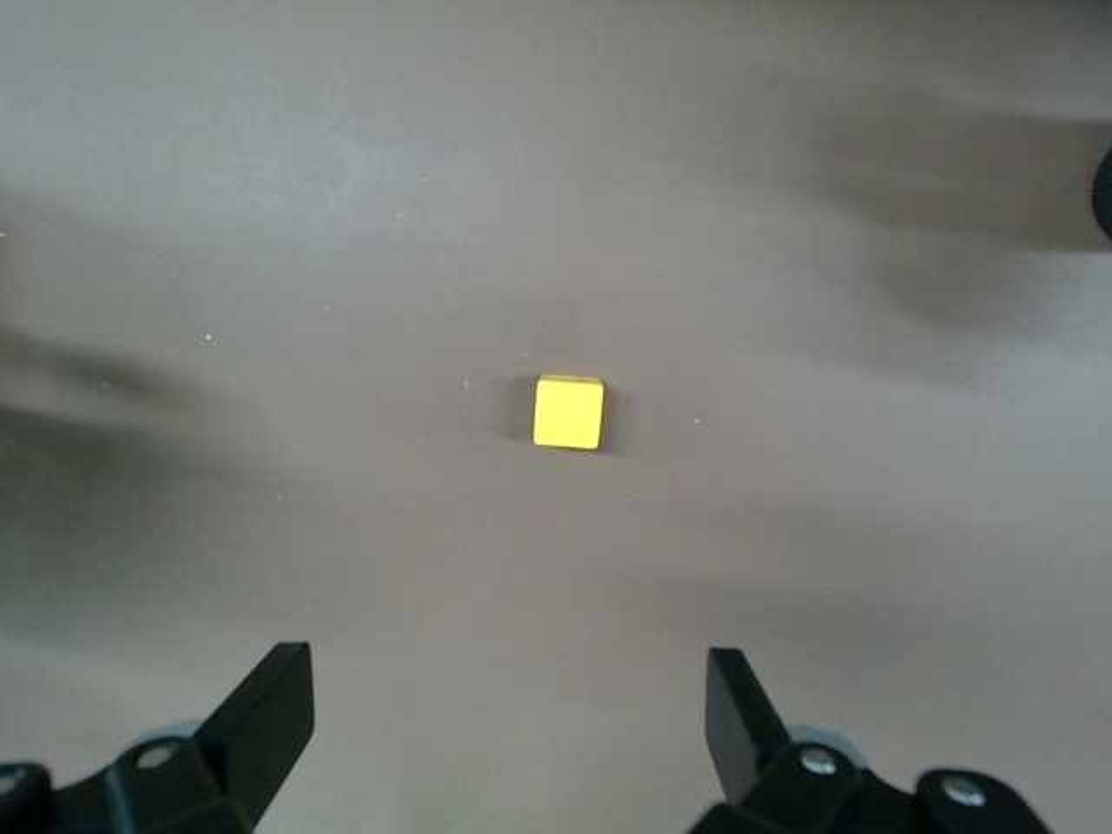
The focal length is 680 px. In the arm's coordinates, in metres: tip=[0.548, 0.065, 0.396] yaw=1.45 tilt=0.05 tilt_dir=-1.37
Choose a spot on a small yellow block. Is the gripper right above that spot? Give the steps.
Small yellow block: pixel (569, 412)
Spot straight below the gripper: (565, 436)
Offset right in the picture ~ 0.002 m
Offset up in the picture ~ 0.018 m
Picture right, in the arm's axes = (cos(yaw), sin(yaw)) = (cos(1.45), sin(1.45)) = (0.121, 0.993)
Picture up, in the arm's axes = (-sin(yaw), cos(yaw)) = (-0.993, 0.121)
Move = offset right * picture right + offset up * picture up = 0.002 * (0.121, 0.993) + 0.018 * (-0.993, 0.121) = (-0.018, 0.004) m
Target = tip + move = (0.548, 0.065) + (-0.018, 0.004) = (0.530, 0.069) m
Distance to move = sqrt((-0.018)**2 + 0.004**2) = 0.018 m
Lined up (within 0.02 m)? 0.018 < 0.02, so yes
